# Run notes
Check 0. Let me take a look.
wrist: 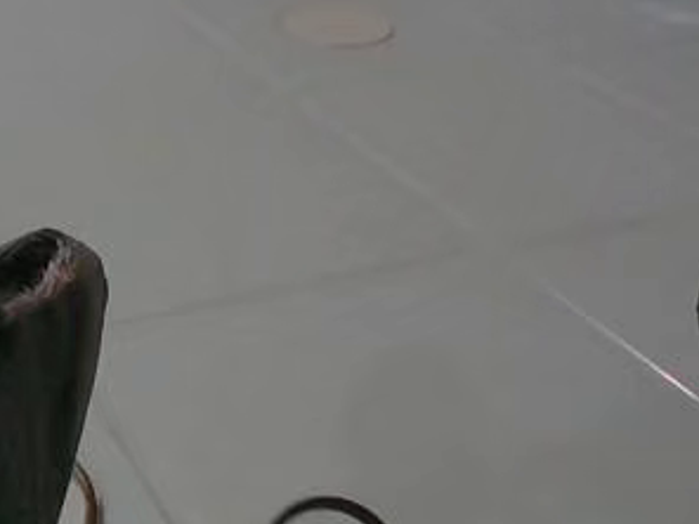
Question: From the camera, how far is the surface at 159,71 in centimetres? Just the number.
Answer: 34.1

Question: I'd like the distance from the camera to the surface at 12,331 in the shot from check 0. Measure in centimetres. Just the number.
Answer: 7.5

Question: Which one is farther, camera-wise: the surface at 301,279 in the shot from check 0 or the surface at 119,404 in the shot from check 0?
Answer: surface at 301,279 in the shot from check 0

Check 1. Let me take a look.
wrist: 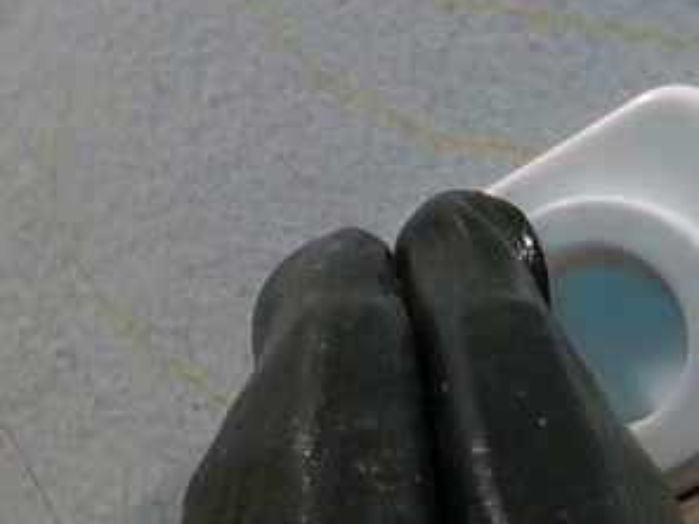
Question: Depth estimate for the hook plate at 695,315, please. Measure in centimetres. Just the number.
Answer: 9.1

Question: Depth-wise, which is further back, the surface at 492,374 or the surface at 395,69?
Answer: surface at 395,69

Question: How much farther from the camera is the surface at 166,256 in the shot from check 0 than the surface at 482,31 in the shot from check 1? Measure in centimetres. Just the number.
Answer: 13.4

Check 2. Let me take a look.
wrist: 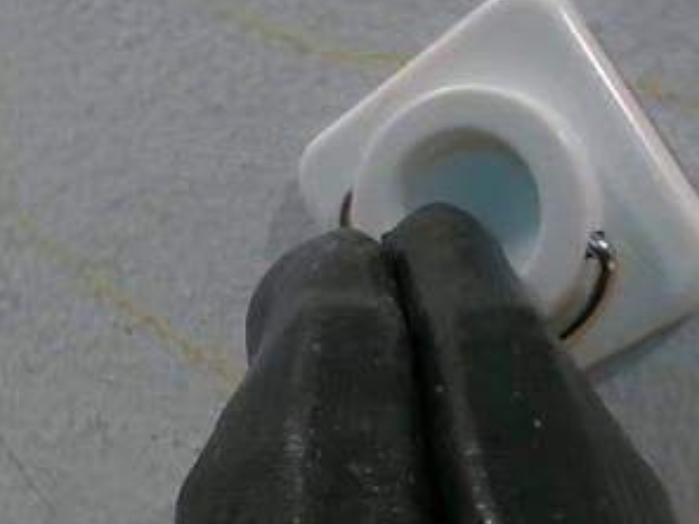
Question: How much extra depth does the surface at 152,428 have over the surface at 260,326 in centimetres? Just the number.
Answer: 3.9

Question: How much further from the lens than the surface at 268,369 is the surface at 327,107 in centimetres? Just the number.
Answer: 4.9

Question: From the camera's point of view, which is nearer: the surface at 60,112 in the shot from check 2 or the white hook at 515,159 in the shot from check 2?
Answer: white hook at 515,159 in the shot from check 2

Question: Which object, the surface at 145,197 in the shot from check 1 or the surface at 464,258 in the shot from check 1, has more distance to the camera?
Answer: surface at 145,197 in the shot from check 1

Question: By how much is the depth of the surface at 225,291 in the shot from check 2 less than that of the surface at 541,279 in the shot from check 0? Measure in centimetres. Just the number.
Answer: 11.9

